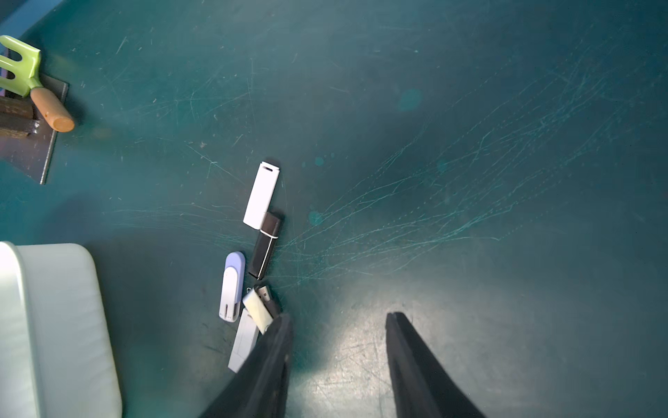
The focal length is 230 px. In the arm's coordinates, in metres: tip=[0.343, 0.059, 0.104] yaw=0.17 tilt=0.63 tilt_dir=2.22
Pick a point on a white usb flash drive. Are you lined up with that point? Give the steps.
White usb flash drive: at (268, 171)
Where the gripper would land if lowered straight down: (373, 278)
Offset right in the image: about -0.097 m
Offset up in the image: about 0.085 m
Image right, in the arm's axes = (cos(yaw), sin(yaw)) = (cos(0.17), sin(0.17)) = (0.986, 0.169)
Image up, in the arm's axes = (-sin(yaw), cos(yaw)) = (-0.169, 0.986)
Move = offset right * image right + offset up * image up = -0.097 * (0.986, 0.169) + 0.085 * (-0.169, 0.986) = (-0.110, 0.067) m
Target = tip + move = (0.343, 0.059) + (-0.110, 0.067) = (0.233, 0.126) m
Distance to move = sqrt((-0.110)^2 + 0.067^2) = 0.129 m
Lined up (within 0.02 m)? 0.129 >= 0.02, so no
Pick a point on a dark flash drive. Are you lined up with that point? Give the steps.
Dark flash drive: at (268, 237)
Where the gripper would land if lowered straight down: (373, 278)
Offset right in the image: about -0.095 m
Offset up in the image: about 0.028 m
Image right, in the arm's axes = (cos(yaw), sin(yaw)) = (cos(0.17), sin(0.17)) = (0.986, 0.169)
Image up, in the arm's axes = (-sin(yaw), cos(yaw)) = (-0.169, 0.986)
Move = offset right * image right + offset up * image up = -0.095 * (0.986, 0.169) + 0.028 * (-0.169, 0.986) = (-0.098, 0.012) m
Target = tip + move = (0.343, 0.059) + (-0.098, 0.012) = (0.245, 0.071) m
Distance to move = sqrt((-0.098)^2 + 0.012^2) = 0.099 m
Lined up (within 0.02 m)? 0.099 >= 0.02, so no
